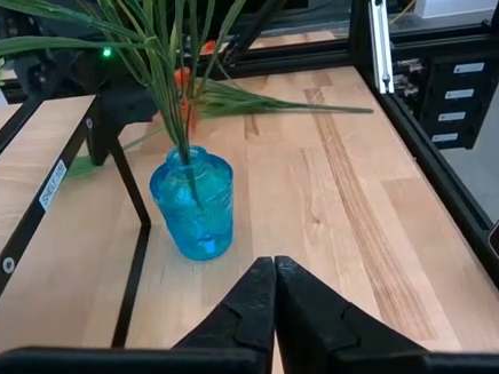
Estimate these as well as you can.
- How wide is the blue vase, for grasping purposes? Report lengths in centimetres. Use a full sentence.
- The estimated width of the blue vase is 6.4 cm.
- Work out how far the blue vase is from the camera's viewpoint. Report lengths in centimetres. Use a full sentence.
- The z-distance from the camera to the blue vase is 30.0 cm.
